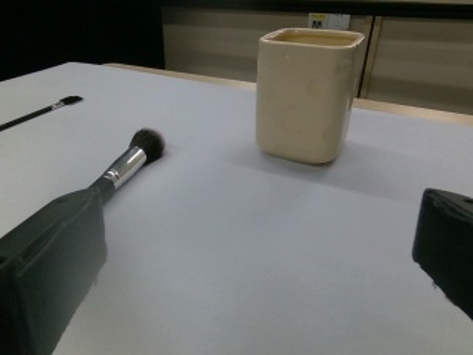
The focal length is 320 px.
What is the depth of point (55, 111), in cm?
44.3
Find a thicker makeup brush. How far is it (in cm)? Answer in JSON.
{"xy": [124, 164], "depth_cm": 28.6}
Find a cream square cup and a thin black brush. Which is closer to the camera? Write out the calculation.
Cream square cup: pixel (309, 92), depth ~ 26.7 cm
Thin black brush: pixel (21, 120), depth ~ 41.7 cm
Comparison: 26.7 < 41.7
Closer to the camera: cream square cup
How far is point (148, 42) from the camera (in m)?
1.415
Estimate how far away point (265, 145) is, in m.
0.317
